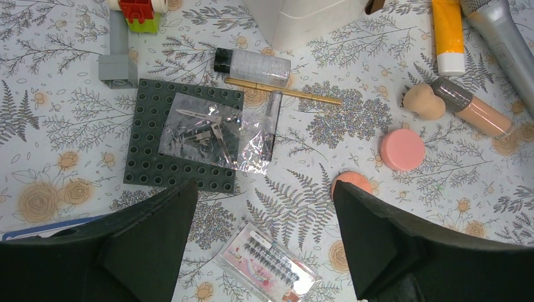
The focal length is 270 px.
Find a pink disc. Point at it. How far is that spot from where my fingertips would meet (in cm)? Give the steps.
Where the fingertips would meet: at (264, 188), depth: about 14.9 cm
Pink disc: at (403, 145), depth: about 34.9 cm
Ahead = object depth - fingertip depth = 34.9 - 14.9 = 20.0 cm
Right of the fingertips: about 17.7 cm
Down from the fingertips: about -3.0 cm
Distance = sqrt(ahead^2 + right^2 + down^2) = sqrt(20.0^2 + 17.7^2 + (-3.0)^2) = 26.9 cm
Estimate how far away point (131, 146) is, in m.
0.31
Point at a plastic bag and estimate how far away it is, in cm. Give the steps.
Location: (214, 136)
Opposite edges: (166, 122), (272, 148)
Size in pixels = sqrt((272 - 166)^2 + (148 - 122)^2) = 109 px
True size: about 12.7 cm
Distance from the camera = focal length * true size / size in pixels = 270 * 12.7 / 109 = 31.5 cm
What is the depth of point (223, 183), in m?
0.32
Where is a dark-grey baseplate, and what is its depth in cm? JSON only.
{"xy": [154, 169], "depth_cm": 31.1}
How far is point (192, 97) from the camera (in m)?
0.32
